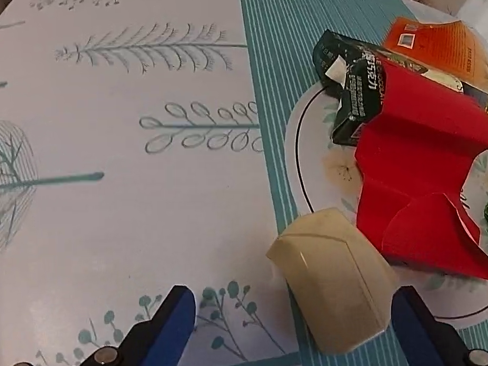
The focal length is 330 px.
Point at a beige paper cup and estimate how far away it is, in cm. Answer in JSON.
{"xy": [333, 278], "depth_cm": 11.8}
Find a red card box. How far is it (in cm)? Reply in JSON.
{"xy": [417, 178], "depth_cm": 17.1}
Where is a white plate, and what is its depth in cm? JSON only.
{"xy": [309, 168], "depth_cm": 16.5}
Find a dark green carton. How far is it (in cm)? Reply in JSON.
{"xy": [349, 89], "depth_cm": 15.7}
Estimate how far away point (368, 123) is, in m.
0.154
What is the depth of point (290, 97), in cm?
18.6
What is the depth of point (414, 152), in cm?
16.5
